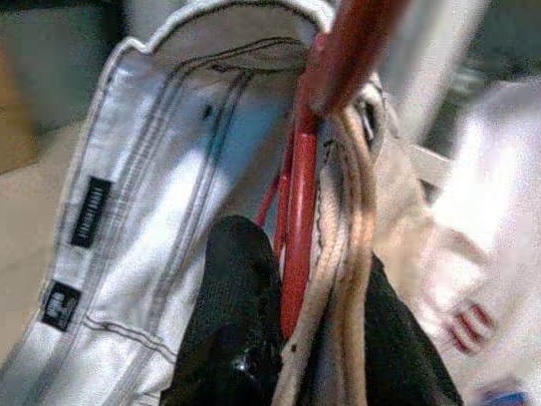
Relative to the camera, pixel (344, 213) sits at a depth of 2.6 inches.
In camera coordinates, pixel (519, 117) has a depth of 11.9 inches.
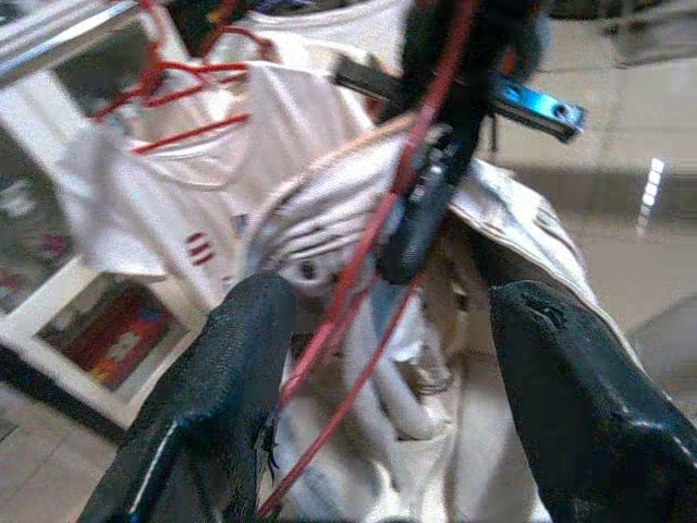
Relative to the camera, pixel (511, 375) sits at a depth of 3.6 inches.
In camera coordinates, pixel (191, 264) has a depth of 24.3 inches.
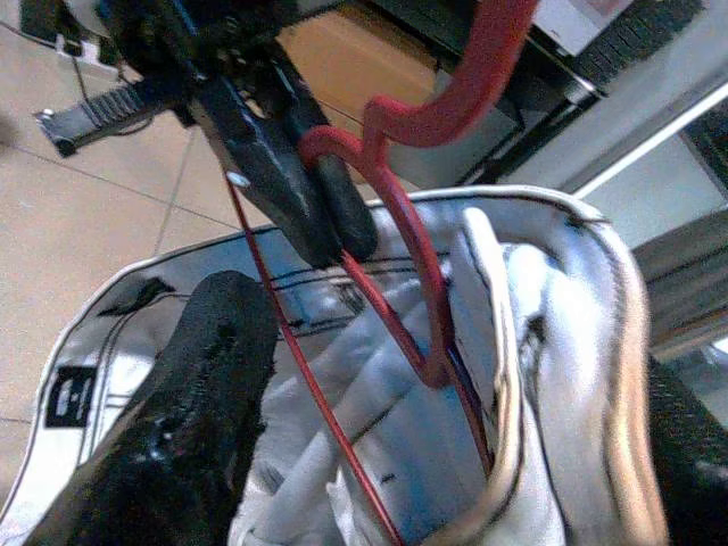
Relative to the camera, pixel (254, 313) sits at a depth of 3.5 inches.
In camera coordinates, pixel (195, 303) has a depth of 3.6 inches.
